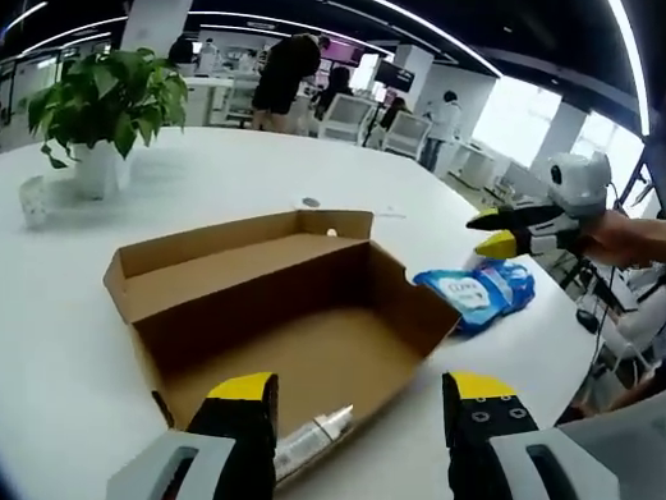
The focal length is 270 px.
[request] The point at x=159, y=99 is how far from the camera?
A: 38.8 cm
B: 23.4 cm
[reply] A
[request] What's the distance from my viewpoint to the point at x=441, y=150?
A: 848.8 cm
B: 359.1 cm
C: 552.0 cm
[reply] B
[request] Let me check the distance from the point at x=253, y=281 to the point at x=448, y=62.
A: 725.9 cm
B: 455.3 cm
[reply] A
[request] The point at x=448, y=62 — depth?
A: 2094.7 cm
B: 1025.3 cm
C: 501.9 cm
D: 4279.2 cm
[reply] C
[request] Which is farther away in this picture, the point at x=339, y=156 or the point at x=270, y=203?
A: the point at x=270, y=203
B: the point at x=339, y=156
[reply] B
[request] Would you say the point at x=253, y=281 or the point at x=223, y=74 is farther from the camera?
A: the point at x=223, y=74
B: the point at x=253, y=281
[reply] A
